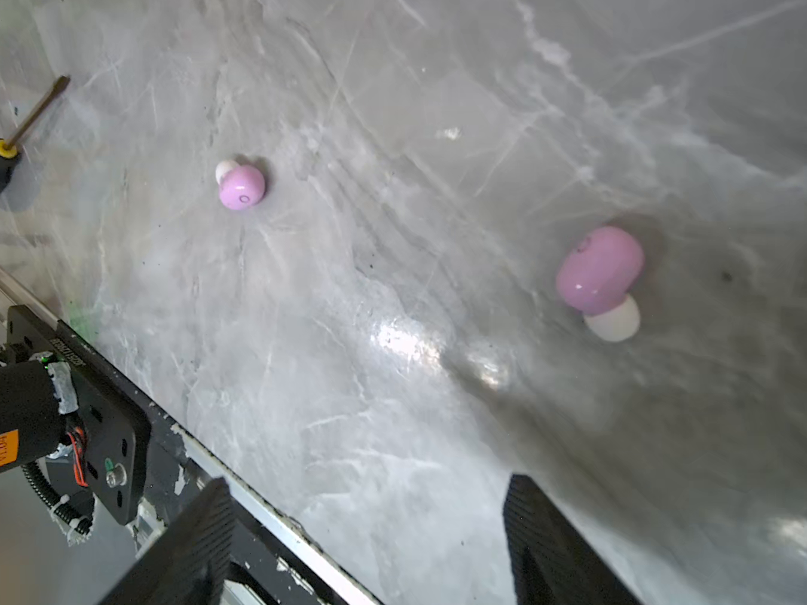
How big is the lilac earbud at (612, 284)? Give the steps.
Actual span ≈ 2.1 cm
Edges: (576, 248), (638, 310)
Span in the image = √((638 − 576)² + (310 − 248)²) = 88 px
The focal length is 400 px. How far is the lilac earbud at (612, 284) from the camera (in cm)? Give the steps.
Depth = focal length × actual span ÷ span in the image = 400 × 2.1 ÷ 88 = 9.5 cm
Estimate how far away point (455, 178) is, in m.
0.13
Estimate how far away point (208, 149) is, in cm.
19.7
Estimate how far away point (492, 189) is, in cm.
12.5
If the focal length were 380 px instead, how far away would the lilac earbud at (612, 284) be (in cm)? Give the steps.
Depth = focal length × actual span ÷ span in the image = 380 × 2.1 ÷ 88 = 9.1 cm
